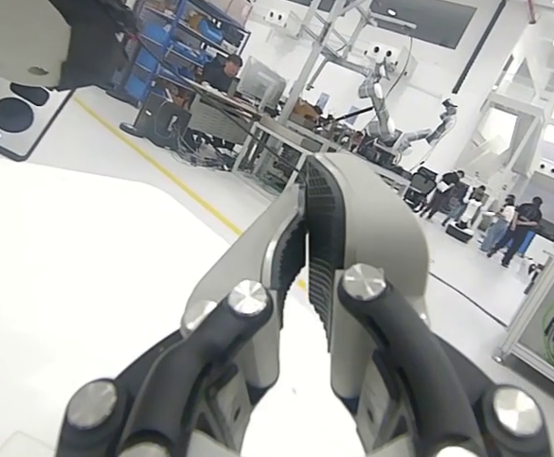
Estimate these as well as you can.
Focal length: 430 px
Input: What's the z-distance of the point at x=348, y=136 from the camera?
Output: 4229 millimeters
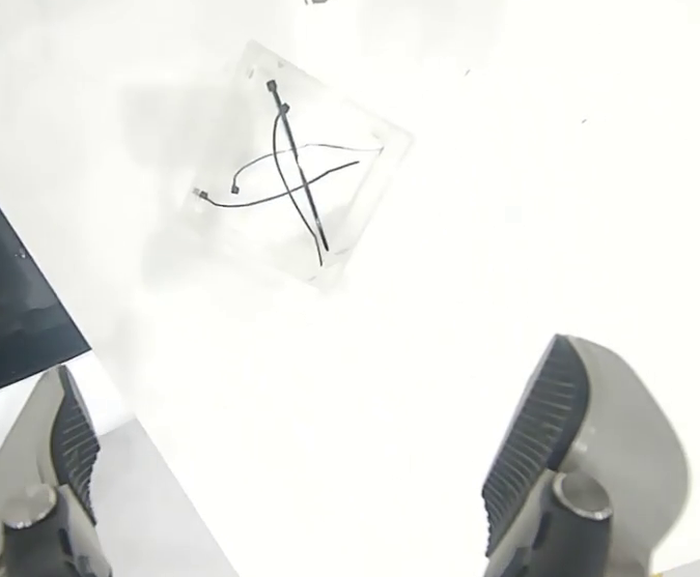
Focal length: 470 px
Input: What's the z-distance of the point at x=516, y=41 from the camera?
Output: 282 millimeters
